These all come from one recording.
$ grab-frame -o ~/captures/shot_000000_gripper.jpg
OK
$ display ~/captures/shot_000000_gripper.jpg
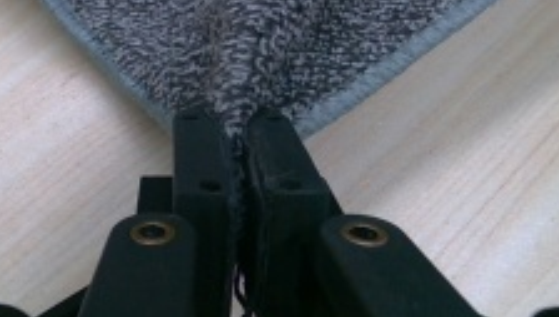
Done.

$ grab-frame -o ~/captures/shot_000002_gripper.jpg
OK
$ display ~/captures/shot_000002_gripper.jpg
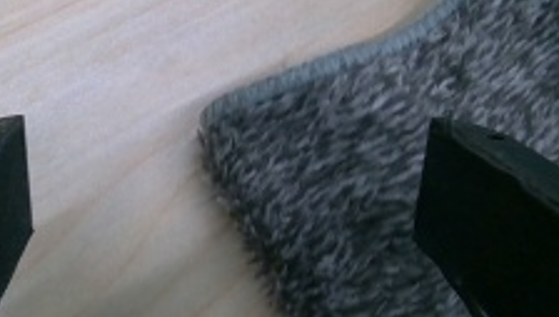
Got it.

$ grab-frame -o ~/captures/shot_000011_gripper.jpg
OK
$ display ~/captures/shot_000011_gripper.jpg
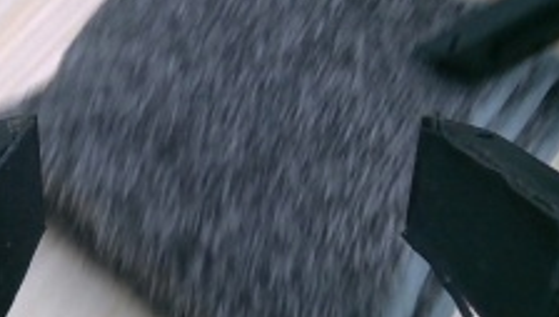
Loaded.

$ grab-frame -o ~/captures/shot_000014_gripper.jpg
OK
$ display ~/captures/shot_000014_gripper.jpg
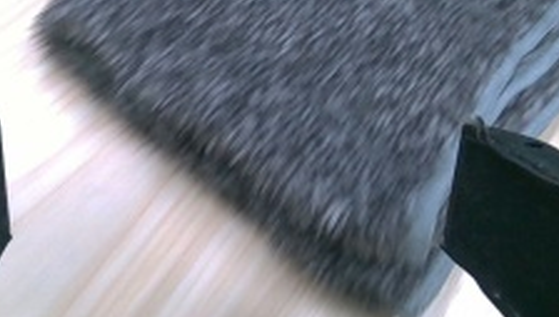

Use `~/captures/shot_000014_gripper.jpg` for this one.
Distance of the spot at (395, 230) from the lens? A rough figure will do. Roughly 144 mm
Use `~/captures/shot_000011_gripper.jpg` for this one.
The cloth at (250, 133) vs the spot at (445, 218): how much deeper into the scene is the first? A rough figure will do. Roughly 58 mm
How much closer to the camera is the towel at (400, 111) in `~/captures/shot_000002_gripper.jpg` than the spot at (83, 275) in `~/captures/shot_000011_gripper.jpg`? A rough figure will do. 24 mm
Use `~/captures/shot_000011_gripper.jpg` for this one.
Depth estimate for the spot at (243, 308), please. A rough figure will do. Roughly 138 mm
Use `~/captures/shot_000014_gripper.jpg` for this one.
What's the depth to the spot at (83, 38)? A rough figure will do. Roughly 152 mm
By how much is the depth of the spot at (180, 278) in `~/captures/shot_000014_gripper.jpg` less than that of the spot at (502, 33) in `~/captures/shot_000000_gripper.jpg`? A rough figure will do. 32 mm
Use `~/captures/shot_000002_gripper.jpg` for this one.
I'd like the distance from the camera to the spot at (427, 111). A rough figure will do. Roughly 133 mm
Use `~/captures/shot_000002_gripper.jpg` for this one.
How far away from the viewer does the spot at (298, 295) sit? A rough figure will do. Roughly 124 mm
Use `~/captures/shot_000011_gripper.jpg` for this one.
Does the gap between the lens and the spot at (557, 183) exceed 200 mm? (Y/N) N
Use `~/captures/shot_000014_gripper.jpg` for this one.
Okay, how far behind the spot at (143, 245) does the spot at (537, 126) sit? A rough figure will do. Roughly 43 mm
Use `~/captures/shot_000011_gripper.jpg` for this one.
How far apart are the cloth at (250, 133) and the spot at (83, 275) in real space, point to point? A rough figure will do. Roughly 64 mm
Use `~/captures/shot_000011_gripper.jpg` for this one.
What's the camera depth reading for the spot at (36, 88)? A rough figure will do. Roughly 181 mm
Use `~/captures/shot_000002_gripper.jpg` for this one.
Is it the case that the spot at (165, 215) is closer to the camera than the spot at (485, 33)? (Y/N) Y
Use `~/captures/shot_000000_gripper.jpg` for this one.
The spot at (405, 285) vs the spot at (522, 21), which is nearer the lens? The spot at (405, 285)
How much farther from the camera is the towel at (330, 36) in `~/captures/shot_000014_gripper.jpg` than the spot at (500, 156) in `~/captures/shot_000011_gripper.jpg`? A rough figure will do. 78 mm
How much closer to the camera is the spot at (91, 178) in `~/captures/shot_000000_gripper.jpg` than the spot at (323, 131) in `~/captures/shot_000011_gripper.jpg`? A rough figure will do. 24 mm
